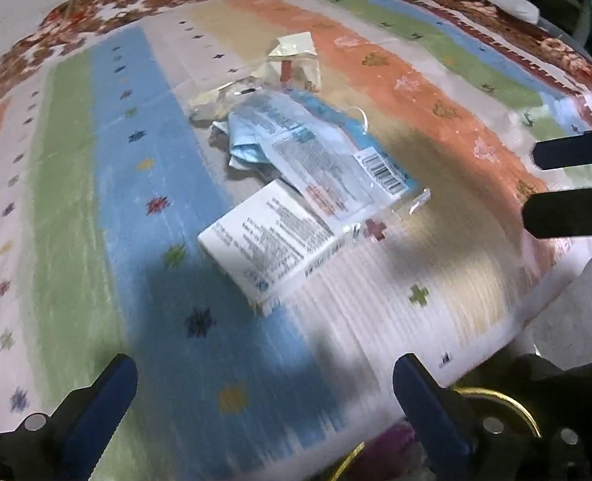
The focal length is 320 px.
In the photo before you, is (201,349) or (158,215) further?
(158,215)

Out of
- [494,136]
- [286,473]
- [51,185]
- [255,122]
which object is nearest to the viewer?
[286,473]

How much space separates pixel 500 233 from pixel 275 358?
0.721 feet

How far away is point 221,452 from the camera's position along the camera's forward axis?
162 millimetres

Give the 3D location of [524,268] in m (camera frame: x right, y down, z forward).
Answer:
(0.205, 0.018, 0.230)

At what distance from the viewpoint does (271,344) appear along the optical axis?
19.7cm

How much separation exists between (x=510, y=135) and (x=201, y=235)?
0.377 metres

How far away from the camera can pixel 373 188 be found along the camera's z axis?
0.227 m

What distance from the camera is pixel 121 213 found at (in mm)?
257

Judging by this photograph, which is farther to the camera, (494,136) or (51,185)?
(494,136)

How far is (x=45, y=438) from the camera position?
4.8 centimetres

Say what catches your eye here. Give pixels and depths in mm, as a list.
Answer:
- white printed box (270, 244): 206 mm
- striped bed cover (63, 218): 258 mm
- cream torn carton (296, 56): 291 mm

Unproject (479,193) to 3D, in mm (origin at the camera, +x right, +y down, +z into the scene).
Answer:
(175, -48, 264)

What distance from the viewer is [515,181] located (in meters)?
0.277

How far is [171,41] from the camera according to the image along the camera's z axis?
454 mm

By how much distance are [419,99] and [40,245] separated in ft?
1.490

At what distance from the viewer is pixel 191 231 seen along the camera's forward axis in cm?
24.4

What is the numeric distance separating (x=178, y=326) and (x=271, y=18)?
1.828 ft
